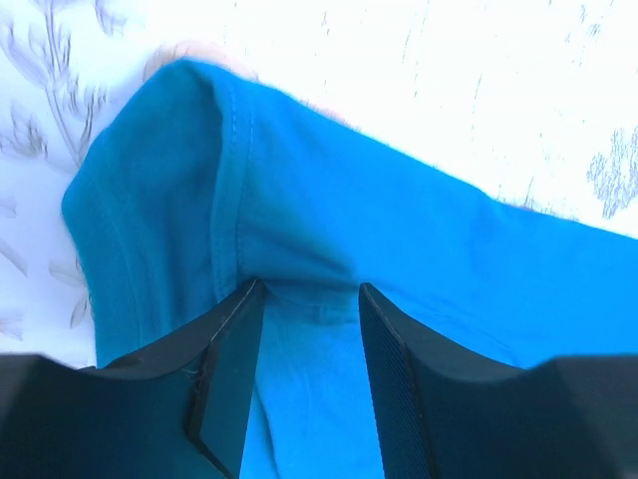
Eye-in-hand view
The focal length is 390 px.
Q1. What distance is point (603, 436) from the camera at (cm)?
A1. 2.9

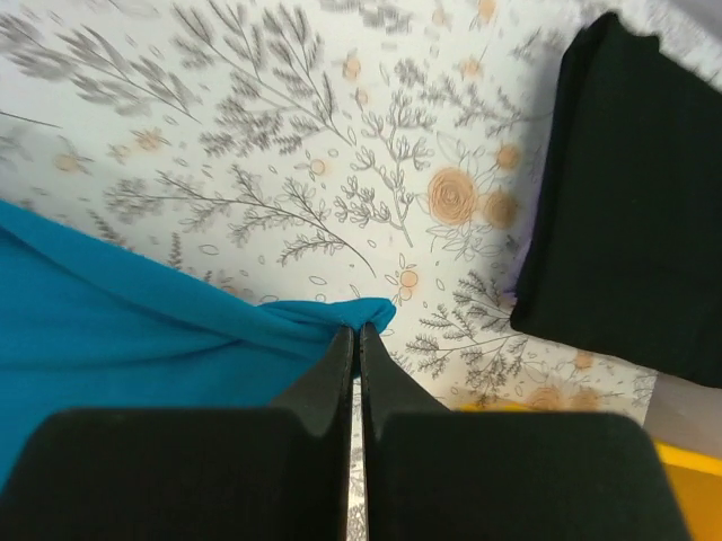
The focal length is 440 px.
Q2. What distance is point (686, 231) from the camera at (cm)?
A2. 31.4

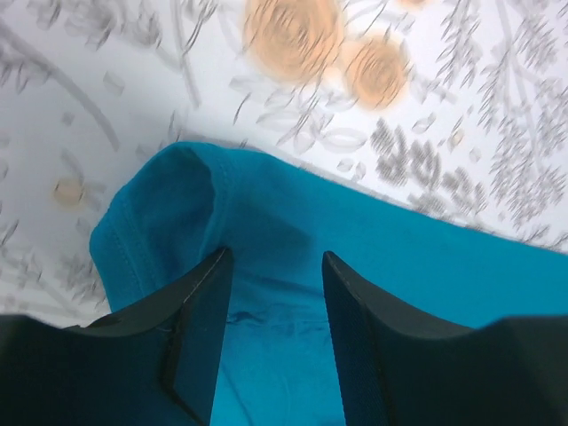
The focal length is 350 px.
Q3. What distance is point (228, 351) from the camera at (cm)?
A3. 16.3

